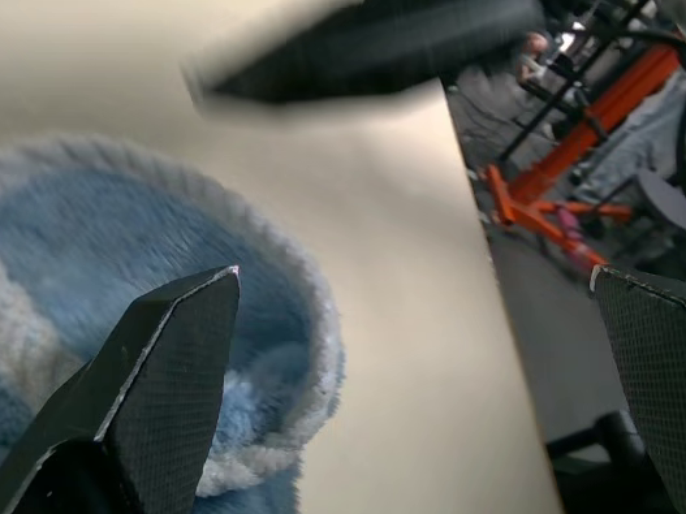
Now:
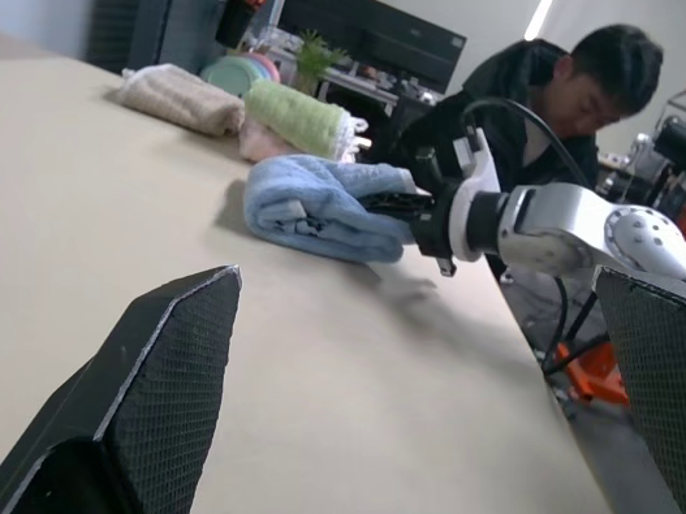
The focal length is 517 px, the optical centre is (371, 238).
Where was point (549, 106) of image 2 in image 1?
out of view
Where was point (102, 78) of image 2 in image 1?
out of view
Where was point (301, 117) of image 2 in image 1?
out of view
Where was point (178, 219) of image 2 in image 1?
out of view
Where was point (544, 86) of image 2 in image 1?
out of view
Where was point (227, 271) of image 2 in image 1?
on the gripper
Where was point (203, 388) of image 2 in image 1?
on the gripper
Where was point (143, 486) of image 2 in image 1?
on the gripper
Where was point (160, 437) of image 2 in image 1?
on the gripper
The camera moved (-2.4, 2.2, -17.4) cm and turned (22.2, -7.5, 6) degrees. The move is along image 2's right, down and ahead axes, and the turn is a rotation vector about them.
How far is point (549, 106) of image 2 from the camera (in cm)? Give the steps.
Match in image 1: out of view, so can't triangulate
Depth ≈ 109.4 cm
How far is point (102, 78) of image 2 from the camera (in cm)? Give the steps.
Match in image 1: out of view, so can't triangulate
Depth ≈ 66.3 cm
